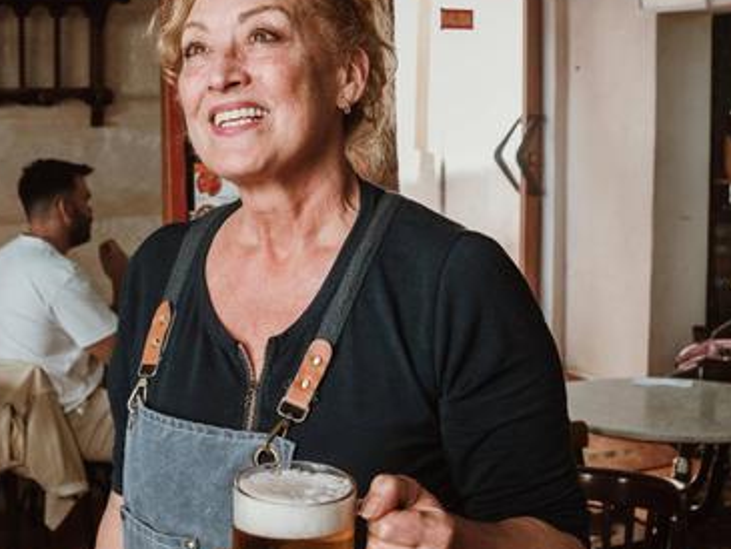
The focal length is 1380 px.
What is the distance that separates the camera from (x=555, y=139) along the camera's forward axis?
9052 millimetres

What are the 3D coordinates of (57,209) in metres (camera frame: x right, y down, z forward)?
(-1.21, -0.26, 5.38)

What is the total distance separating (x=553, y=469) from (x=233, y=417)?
353 mm

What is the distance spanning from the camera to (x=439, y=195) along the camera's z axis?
31.3 feet

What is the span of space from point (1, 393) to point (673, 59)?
4.83 metres

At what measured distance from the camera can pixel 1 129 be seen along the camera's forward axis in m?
6.02

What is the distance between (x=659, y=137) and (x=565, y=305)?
1341 millimetres

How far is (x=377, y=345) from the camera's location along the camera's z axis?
58.3 inches

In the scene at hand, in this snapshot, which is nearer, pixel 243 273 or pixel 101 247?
pixel 243 273

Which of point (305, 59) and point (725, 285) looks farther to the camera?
point (725, 285)

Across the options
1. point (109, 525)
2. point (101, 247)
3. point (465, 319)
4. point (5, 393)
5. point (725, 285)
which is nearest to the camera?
point (465, 319)

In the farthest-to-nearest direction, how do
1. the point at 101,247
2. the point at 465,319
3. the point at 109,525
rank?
the point at 101,247 → the point at 109,525 → the point at 465,319

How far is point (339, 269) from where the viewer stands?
5.07ft

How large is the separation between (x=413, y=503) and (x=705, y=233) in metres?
7.75

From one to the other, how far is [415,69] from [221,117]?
7.99m

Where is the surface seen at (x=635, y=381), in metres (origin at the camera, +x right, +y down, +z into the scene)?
(1.02, 0.41, 5.40)

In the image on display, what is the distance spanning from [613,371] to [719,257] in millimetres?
963

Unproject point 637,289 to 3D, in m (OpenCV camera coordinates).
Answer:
(1.61, 0.09, 8.51)

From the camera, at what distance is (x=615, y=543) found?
5.09 meters

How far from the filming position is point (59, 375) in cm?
534

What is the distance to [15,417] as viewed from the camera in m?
5.19

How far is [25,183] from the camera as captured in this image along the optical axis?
17.8 ft

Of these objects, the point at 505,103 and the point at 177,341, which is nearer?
the point at 177,341
